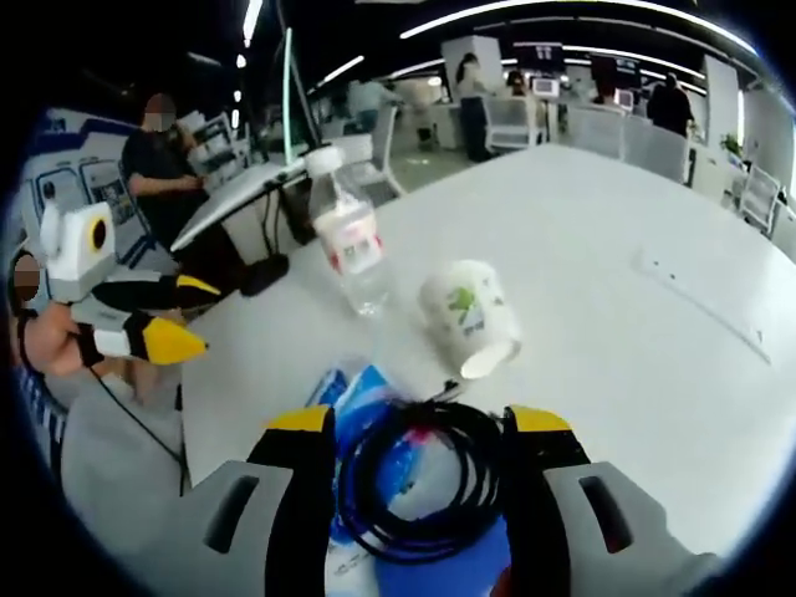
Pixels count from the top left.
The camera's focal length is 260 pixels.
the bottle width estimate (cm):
5.2
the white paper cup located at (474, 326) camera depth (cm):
18.2
